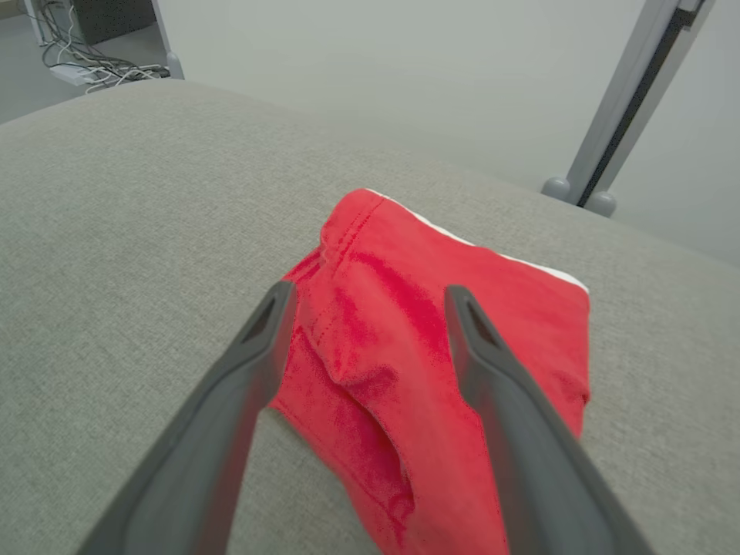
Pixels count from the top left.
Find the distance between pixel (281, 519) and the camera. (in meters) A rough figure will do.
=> 0.16 meters, roughly.
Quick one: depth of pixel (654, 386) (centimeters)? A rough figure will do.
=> Around 21 centimeters.
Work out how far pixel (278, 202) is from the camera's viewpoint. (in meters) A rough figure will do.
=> Its depth is about 0.31 meters.
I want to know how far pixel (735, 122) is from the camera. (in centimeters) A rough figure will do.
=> The camera is 44 centimeters from pixel (735, 122).
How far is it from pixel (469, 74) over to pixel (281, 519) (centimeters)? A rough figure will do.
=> Around 63 centimeters.
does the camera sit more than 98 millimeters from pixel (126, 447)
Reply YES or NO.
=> YES
